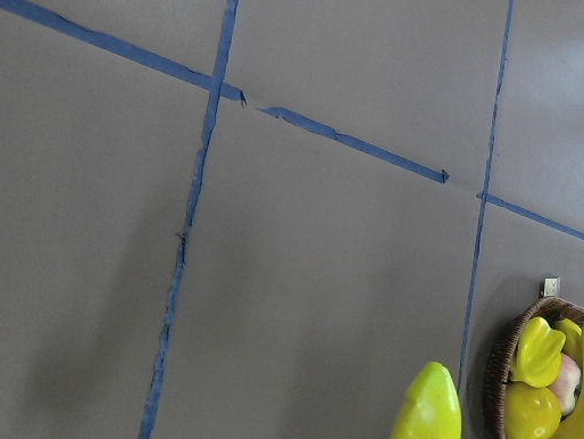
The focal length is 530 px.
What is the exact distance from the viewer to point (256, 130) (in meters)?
0.40

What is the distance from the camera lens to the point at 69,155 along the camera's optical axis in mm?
313

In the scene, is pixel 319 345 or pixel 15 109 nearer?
pixel 15 109

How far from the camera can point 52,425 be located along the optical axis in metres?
0.32

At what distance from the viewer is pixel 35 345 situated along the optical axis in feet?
1.01

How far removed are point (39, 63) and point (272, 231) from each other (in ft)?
0.65

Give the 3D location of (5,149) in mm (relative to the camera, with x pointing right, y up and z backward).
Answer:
(-156, 38, -291)

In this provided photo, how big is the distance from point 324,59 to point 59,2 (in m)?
0.21

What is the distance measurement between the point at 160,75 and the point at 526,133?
0.53m

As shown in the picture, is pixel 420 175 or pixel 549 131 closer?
pixel 420 175

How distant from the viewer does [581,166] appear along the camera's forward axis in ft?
2.72

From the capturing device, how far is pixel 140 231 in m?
0.34

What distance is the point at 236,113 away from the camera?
38.9 cm

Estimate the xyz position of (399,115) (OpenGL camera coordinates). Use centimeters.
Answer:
(10.6, 10.3, -51.7)

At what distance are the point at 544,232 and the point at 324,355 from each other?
1.477ft

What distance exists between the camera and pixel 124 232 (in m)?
0.34

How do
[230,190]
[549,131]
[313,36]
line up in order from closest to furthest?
[230,190], [313,36], [549,131]

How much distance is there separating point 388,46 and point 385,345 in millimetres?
290

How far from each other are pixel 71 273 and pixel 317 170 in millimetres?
213

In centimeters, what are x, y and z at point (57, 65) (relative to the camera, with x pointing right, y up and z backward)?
(-13.5, 8.9, -30.5)

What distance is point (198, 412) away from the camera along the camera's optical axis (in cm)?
38.3

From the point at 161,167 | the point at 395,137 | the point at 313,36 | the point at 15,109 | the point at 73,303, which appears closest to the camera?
the point at 15,109

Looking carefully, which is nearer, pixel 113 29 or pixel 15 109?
pixel 15 109
